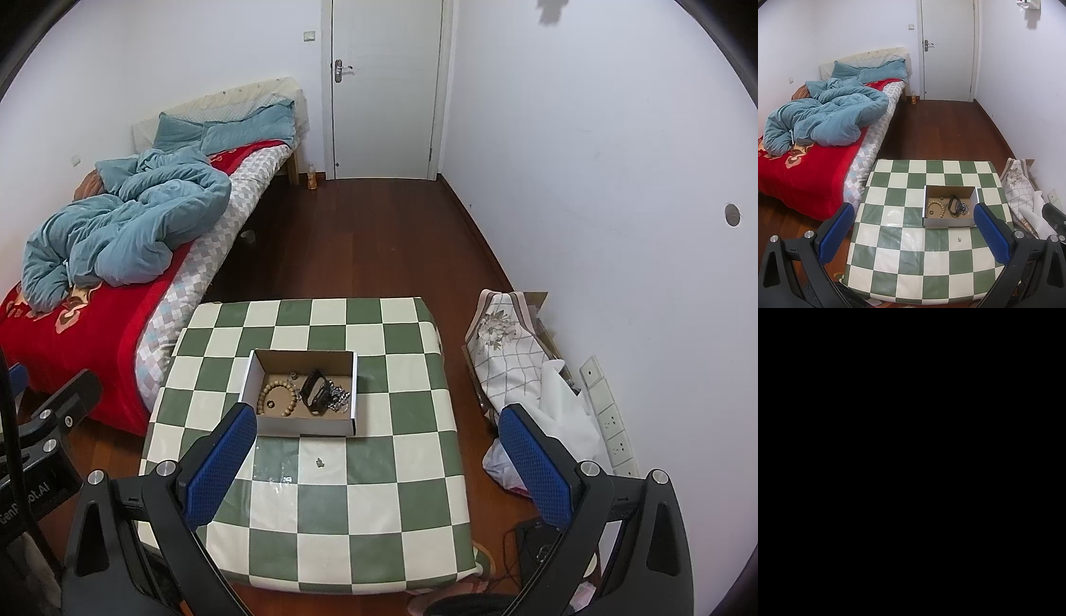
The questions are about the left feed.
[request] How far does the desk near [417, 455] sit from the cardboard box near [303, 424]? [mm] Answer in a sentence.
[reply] The real-world distance between the cardboard box near [303, 424] and the desk near [417, 455] is approximately 186 mm.
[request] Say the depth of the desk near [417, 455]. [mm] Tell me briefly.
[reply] The desk near [417, 455] sits 430 mm from the camera.
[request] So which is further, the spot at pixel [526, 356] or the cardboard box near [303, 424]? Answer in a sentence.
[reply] Depth comparison of the spot at pixel [526, 356] and the cardboard box near [303, 424]: the farther is the spot at pixel [526, 356].
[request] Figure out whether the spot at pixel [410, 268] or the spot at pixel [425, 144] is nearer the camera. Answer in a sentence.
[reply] From the camera's viewpoint, the closer of the spot at pixel [425, 144] and the spot at pixel [410, 268] is the spot at pixel [410, 268].
